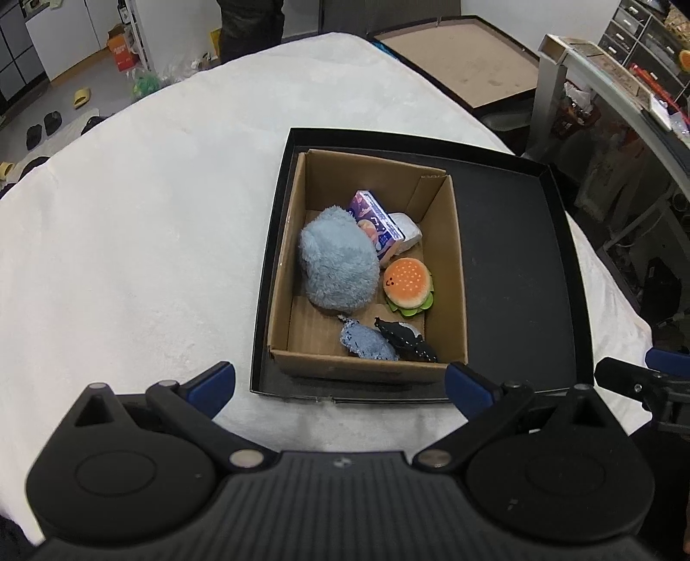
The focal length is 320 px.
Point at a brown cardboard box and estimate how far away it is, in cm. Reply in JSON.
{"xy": [456, 275], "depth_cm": 26.5}
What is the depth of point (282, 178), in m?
0.39
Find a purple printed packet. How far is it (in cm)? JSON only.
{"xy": [377, 224], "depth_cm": 31.1}
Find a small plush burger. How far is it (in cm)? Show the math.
Location: (407, 282)
Edge pixels: (399, 258), (417, 314)
Apparent size = sqrt((417 - 399)^2 + (314 - 258)^2) = 59 px
True size ≈ 6.0 cm
Distance = focal length * true size / apparent size = 320 * 6.0 / 59 = 32.5 cm
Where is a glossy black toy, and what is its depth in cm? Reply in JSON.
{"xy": [405, 340], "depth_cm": 26.9}
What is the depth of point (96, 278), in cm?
33.8
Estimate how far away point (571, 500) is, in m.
0.04
